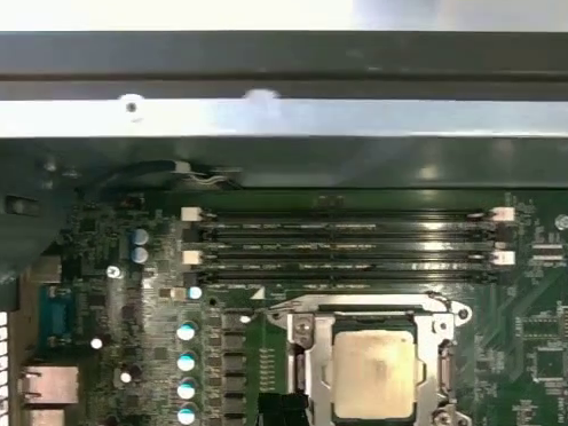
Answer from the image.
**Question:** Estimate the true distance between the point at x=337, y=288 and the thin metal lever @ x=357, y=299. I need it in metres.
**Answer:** Close to 0.012 m.

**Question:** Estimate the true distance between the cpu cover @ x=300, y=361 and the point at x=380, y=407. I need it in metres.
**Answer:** Close to 0.045 m.

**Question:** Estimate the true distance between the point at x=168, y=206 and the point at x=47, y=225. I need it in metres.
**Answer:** Close to 0.069 m.

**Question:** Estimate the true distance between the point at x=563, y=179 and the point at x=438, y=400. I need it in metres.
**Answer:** Close to 0.120 m.

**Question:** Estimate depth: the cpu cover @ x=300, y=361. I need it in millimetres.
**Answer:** It's about 221 mm away.

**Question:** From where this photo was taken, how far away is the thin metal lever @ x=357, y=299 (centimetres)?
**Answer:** The depth is 22.8 cm.

